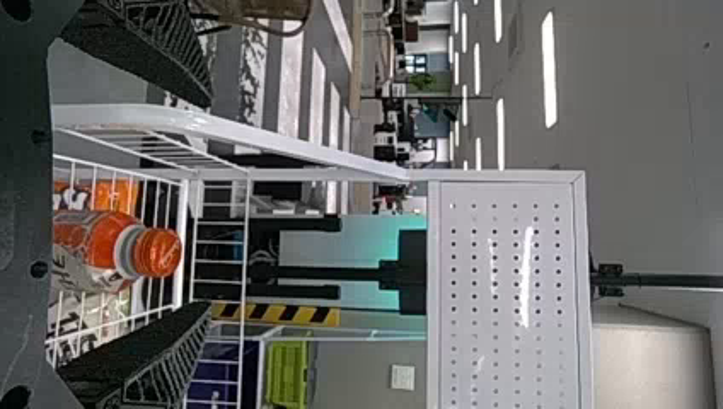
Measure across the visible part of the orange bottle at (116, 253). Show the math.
Actual size: about 6.2 cm
Edges: (116, 212), (116, 292)
Apparent size = 292 - 212 = 80 px
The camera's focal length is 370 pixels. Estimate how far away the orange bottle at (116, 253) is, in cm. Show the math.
Distance from the camera = focal length * actual size / apparent size = 370 * 6.2 / 80 = 28.7 cm
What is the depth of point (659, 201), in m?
2.24
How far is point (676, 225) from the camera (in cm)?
209.4
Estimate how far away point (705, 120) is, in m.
1.91
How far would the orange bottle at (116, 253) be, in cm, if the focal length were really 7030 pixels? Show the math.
Distance from the camera = focal length * actual size / apparent size = 7030 * 6.2 / 80 = 544.8 cm
